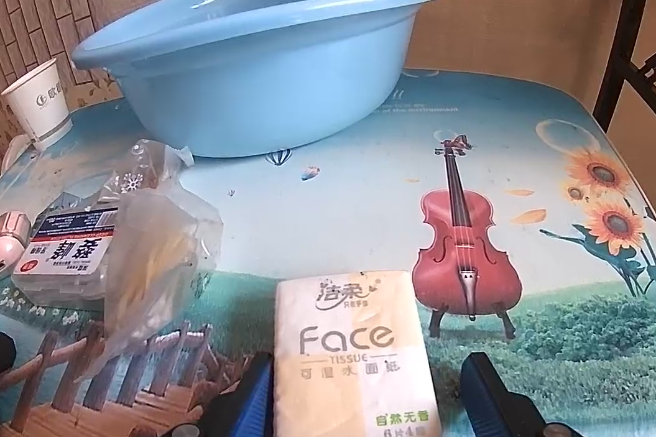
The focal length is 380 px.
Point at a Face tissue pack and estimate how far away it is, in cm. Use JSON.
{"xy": [354, 391], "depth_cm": 10.3}
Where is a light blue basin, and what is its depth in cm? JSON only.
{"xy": [267, 60], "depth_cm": 15.2}
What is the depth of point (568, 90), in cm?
65.5
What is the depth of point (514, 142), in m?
0.23
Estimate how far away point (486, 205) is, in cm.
18.5
